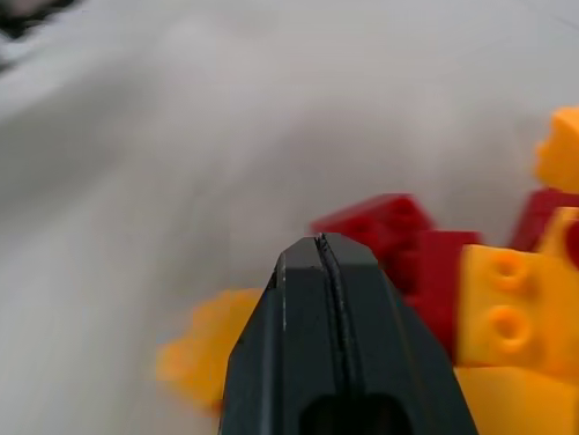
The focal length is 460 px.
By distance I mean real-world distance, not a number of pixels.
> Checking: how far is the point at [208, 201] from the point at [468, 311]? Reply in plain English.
I'd say 103 mm.
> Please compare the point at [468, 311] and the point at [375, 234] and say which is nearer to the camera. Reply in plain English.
The point at [468, 311], by the look of it.
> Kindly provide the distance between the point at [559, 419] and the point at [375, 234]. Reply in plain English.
It's about 58 mm.
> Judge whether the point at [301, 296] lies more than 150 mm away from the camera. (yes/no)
no
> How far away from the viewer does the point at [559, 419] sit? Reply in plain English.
81 mm.
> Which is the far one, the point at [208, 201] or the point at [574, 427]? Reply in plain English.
The point at [208, 201], it's more distant.
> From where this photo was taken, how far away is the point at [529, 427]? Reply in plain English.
Close to 81 mm.
